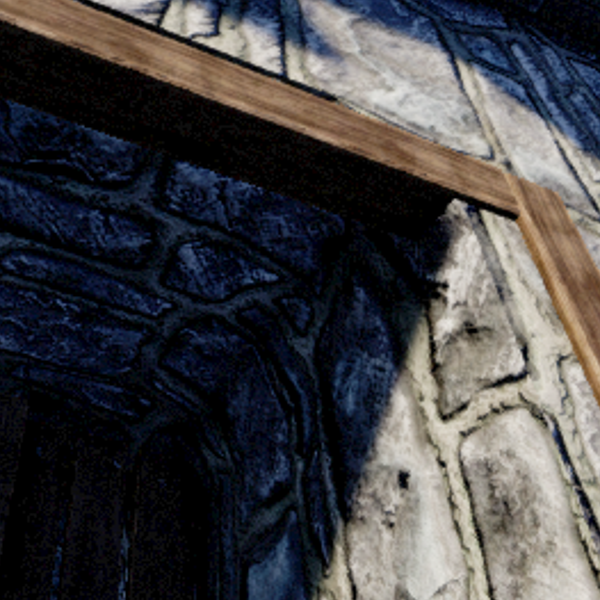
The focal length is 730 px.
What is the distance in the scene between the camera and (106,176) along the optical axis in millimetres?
2434

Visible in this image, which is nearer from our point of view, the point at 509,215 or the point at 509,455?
the point at 509,455

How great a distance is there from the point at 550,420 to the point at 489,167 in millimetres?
946

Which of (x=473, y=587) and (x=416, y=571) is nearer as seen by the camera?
(x=473, y=587)

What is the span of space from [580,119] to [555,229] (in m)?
1.12

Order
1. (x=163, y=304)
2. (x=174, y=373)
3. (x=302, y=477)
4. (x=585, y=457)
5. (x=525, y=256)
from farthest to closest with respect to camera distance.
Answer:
1. (x=174, y=373)
2. (x=163, y=304)
3. (x=302, y=477)
4. (x=525, y=256)
5. (x=585, y=457)

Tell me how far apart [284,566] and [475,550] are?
3.05ft

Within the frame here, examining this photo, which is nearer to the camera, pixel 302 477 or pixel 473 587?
pixel 473 587

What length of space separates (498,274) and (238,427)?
144cm

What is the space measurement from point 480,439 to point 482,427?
3cm

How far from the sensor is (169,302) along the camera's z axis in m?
2.94

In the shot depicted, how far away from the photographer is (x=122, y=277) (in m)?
2.80

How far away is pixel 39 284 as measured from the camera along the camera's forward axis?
2.78 meters

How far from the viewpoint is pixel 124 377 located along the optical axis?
329 centimetres

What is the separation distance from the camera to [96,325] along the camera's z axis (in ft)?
9.84

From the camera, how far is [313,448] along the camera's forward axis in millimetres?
2617

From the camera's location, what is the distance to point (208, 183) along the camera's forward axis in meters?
2.51

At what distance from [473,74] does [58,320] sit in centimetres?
195

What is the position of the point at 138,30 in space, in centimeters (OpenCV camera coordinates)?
(-45, -73, 192)

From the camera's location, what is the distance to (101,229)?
8.56ft

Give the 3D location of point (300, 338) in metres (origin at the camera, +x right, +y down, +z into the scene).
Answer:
(-0.02, 0.14, 2.80)

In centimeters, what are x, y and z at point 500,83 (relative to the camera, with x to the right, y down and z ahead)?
(77, -87, 311)

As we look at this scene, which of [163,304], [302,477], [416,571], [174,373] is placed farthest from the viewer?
[174,373]
